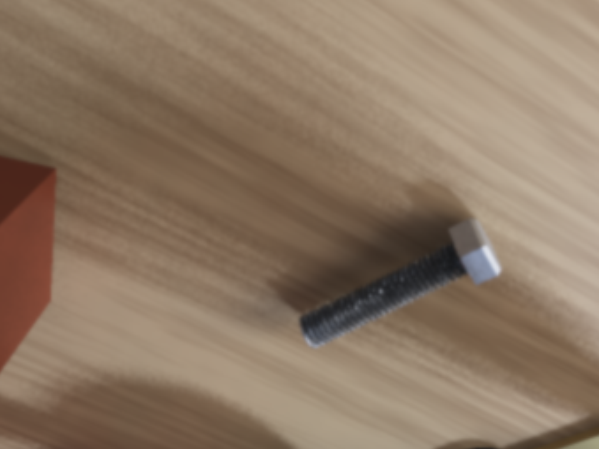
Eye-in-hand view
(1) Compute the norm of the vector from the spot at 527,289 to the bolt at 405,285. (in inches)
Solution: 0.9 inches.
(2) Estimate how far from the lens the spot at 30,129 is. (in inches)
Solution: 4.2 inches.
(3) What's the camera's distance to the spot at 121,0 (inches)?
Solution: 3.9 inches.
